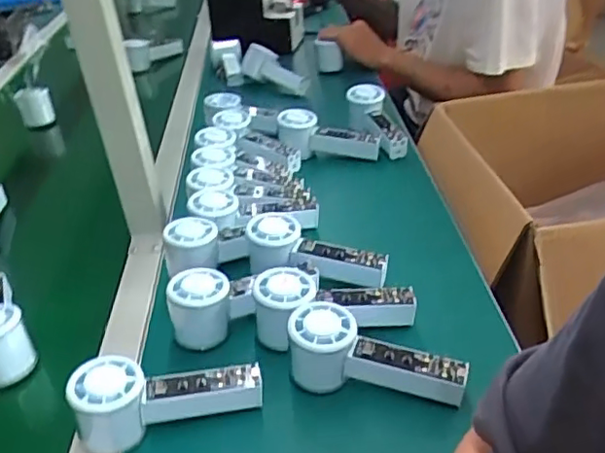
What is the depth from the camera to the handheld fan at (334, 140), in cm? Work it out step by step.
Edge pixels: (276, 120), (377, 160)
Real size across the line of sight: about 16.8 cm
Size in the image = sqrt((377 - 276)^2 + (160 - 120)^2) = 109 px
Focal length: about 610 px
Distance = focal length * real size / size in the image = 610 * 16.8 / 109 = 94.0 cm
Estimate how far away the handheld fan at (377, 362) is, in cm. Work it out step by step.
Edge pixels: (289, 346), (469, 363)
Real size across the line of sight: about 15.7 cm
Size in the image = sqrt((469 - 289)^2 + (363 - 346)^2) = 181 px
Distance = focal length * real size / size in the image = 610 * 15.7 / 181 = 52.9 cm
